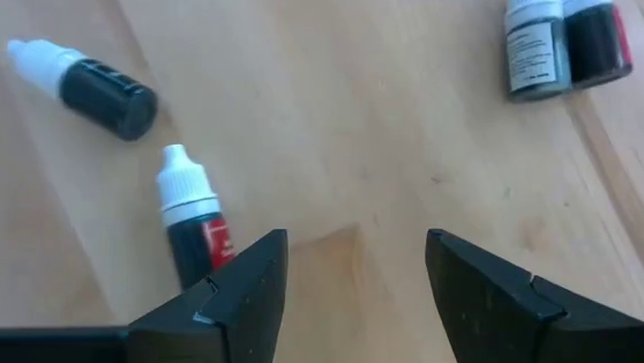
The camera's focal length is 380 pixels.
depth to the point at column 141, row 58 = 5.3 inches.
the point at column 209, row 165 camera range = 5.2 inches.
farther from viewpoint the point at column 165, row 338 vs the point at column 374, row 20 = The point at column 374, row 20.
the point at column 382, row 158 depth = 5.3 inches.
